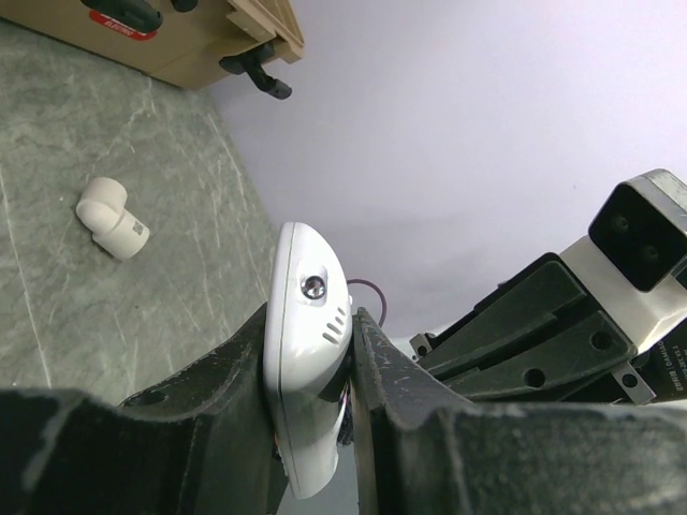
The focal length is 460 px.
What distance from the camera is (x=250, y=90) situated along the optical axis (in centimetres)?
72.7

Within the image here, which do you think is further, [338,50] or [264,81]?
[338,50]

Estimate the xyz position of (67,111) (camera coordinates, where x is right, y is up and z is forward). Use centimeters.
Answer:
(-25.2, 13.4, 41.6)

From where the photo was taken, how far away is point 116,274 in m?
0.406

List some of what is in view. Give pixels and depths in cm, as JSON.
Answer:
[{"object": "remote control", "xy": [307, 269], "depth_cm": 11.2}]

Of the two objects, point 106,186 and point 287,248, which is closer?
point 287,248

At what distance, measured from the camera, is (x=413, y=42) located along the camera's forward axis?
2.208ft

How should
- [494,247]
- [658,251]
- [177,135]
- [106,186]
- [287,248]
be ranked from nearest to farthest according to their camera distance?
1. [287,248]
2. [658,251]
3. [106,186]
4. [177,135]
5. [494,247]

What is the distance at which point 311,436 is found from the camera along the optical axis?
11.7cm

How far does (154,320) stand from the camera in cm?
43.1

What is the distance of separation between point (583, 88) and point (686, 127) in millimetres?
164

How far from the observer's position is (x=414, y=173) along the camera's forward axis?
734 mm

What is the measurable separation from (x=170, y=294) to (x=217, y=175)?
0.781 feet

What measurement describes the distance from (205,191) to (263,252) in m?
0.140

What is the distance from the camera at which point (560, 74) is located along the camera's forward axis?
0.666 m

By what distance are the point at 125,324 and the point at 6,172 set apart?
14.8cm

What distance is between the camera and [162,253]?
1.559ft

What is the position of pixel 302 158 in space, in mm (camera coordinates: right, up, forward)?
(-68, 161, 751)
